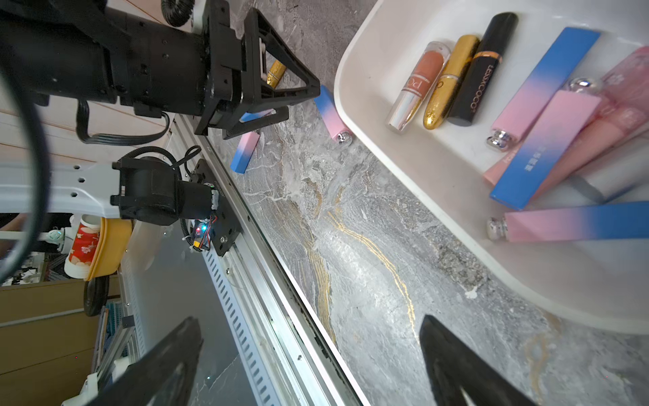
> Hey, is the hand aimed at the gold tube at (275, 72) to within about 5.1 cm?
nope
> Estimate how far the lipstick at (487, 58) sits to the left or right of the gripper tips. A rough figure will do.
right 14 cm
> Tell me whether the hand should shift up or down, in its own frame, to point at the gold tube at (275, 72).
up
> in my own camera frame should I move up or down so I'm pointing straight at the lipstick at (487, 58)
up
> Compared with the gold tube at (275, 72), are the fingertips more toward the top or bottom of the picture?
bottom
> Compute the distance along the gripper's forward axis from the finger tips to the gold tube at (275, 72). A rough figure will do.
33 cm
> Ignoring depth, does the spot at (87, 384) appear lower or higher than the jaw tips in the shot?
lower
